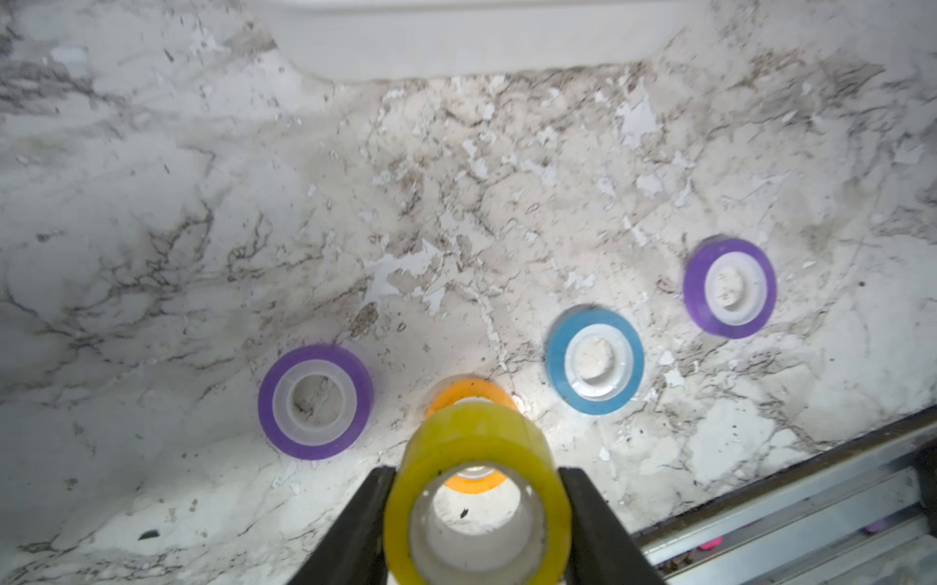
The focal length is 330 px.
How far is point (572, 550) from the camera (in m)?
0.082
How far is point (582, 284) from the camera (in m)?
0.188
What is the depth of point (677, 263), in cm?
19.5
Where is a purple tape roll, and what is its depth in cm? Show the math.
Pixel: (307, 441)
Edges: (258, 402), (372, 402)
Size in pixels = 372 - 258 = 114 px
Real size ≈ 5.4 cm
Distance from the camera = focal length × real size / size in pixels = 330 × 5.4 / 114 = 15.6 cm
